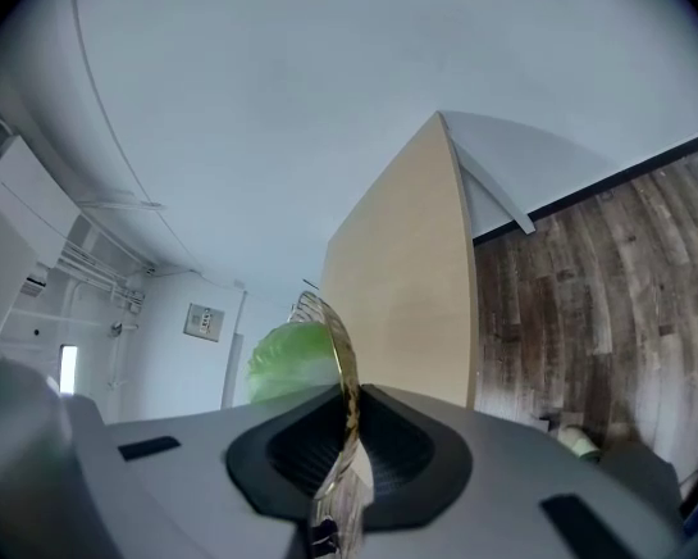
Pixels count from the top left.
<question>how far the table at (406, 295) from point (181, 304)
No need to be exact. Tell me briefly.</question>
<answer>The distance from the table at (406, 295) to point (181, 304) is 135 inches.</answer>
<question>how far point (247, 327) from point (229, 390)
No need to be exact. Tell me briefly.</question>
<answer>The distance from point (247, 327) to point (229, 390) is 41 inches.</answer>
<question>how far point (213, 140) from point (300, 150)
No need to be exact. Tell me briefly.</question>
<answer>The distance from point (213, 140) to point (300, 150) is 16 inches.</answer>
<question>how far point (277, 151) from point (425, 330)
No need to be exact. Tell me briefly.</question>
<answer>The distance from point (277, 151) to point (425, 330) is 34 inches.</answer>
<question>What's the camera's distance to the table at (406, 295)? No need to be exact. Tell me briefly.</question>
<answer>Relative to the camera, the table at (406, 295) sits at a depth of 16 inches.</answer>
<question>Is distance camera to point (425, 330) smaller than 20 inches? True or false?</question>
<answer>True</answer>
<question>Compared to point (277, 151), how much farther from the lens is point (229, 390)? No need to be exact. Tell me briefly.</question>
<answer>Behind point (277, 151), at a greater camera distance, sits point (229, 390), by 67 inches.</answer>
